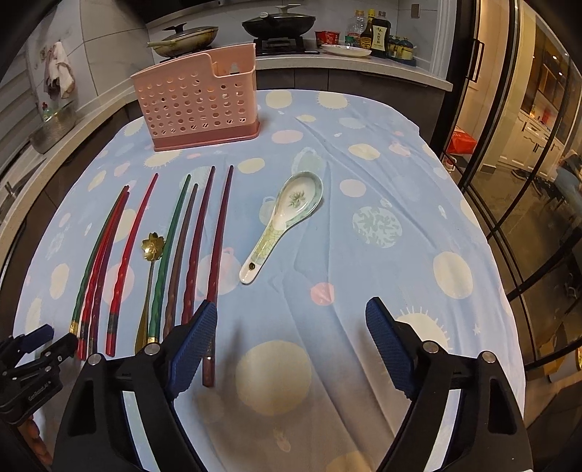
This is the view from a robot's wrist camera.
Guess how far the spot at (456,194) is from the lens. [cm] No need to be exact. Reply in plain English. Measured from the camera, the spot at (456,194) is 24cm away.
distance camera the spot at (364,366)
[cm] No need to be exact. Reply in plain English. Measured from the camera, the spot at (364,366) is 14cm away.
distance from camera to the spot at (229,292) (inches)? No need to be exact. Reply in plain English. The range from the camera to the spot at (229,292) is 7in.
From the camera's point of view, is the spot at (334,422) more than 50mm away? Yes
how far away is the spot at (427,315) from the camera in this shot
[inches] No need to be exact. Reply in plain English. From the lens, the spot at (427,315) is about 6in away.
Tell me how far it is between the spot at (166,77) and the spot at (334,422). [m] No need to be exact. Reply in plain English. The spot at (334,422) lies at a distance from the spot at (166,77) of about 0.41m.
